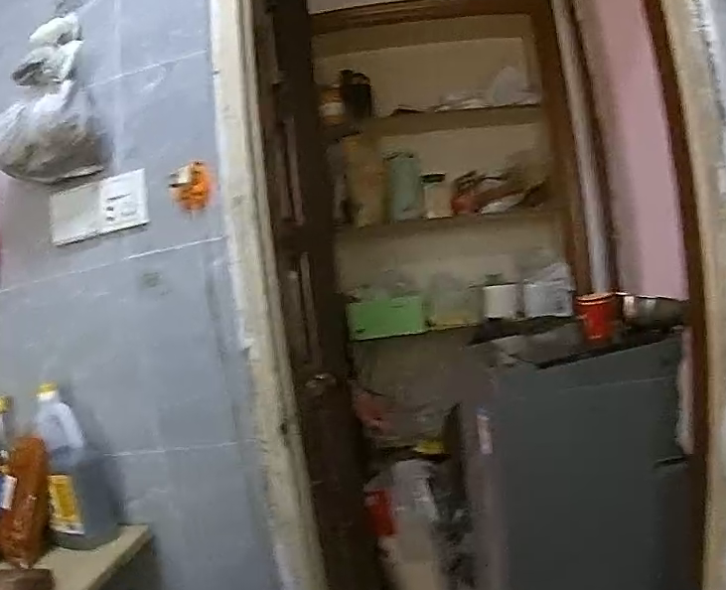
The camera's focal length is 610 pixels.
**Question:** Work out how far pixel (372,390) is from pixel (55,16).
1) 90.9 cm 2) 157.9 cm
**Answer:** 2)

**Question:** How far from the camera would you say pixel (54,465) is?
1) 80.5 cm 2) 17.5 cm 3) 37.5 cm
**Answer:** 1)

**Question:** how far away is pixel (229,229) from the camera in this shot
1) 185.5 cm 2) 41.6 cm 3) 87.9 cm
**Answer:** 3)

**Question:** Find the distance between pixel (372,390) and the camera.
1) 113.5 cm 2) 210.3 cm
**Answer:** 2)

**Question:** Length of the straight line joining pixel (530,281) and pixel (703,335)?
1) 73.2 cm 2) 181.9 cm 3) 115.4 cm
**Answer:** 3)

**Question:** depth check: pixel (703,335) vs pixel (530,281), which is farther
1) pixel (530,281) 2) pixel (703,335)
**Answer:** 1)

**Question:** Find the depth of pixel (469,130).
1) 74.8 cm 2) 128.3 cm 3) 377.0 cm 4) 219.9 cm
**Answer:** 4)

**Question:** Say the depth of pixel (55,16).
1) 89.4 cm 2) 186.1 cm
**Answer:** 1)

